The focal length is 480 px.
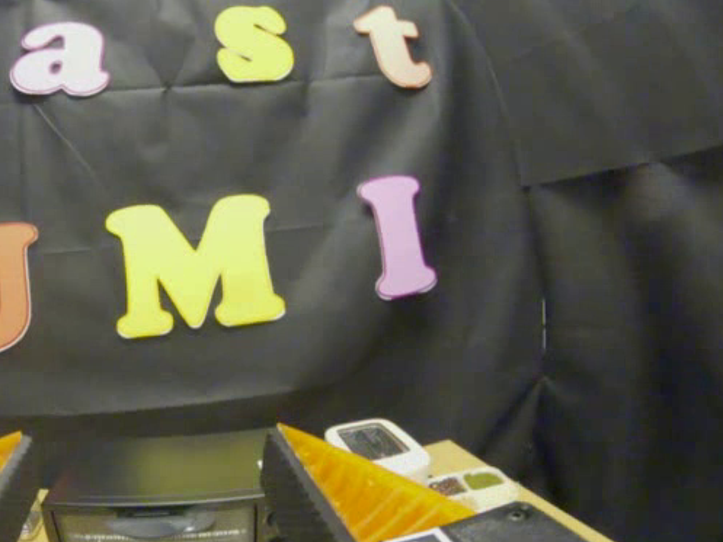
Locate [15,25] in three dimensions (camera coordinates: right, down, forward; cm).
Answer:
(-75.7, -71.8, 78.7)

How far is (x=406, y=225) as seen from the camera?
113.1cm

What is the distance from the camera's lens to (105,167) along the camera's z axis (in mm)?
861

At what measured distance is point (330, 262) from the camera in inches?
41.17

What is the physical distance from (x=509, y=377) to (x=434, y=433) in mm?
274

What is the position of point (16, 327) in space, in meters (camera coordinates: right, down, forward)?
(-0.676, 0.141, 0.767)

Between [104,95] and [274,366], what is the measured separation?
77.7cm

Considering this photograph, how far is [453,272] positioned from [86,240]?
0.858m

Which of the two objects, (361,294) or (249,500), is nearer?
(249,500)

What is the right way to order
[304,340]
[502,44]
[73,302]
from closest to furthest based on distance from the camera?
[73,302]
[304,340]
[502,44]

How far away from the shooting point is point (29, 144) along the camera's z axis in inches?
31.30

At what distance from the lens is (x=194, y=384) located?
2.959 feet

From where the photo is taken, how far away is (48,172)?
811mm

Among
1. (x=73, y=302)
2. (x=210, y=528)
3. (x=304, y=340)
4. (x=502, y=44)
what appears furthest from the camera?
(x=502, y=44)

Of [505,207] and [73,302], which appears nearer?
[73,302]

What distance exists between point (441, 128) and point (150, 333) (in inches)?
35.78

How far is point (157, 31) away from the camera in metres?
0.923

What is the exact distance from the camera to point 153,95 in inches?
35.89

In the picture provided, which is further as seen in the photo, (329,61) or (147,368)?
(329,61)

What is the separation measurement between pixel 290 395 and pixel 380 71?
921mm

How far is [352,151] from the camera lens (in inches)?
43.05

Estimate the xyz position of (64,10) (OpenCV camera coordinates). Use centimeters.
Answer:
(-64.1, -75.9, 84.0)

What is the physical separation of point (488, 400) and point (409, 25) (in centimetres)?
115.9
